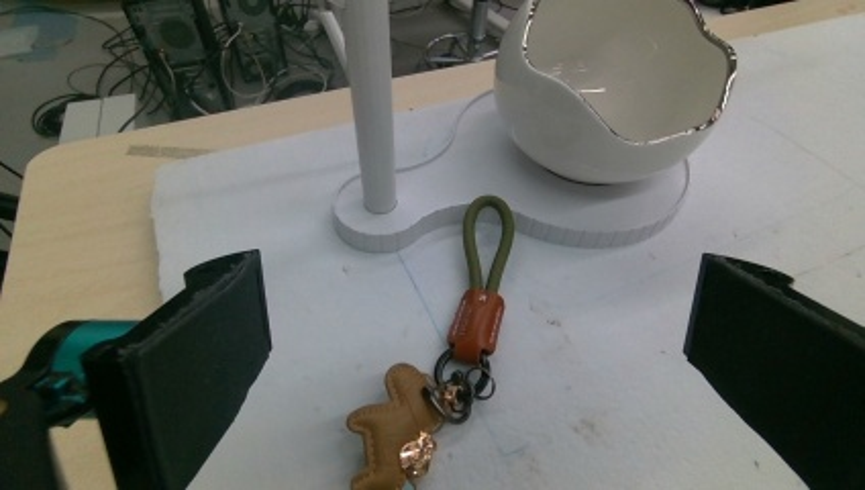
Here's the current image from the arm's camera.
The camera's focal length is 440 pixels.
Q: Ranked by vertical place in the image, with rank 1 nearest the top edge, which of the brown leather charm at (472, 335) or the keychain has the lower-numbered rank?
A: the brown leather charm
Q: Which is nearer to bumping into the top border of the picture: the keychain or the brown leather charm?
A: the brown leather charm
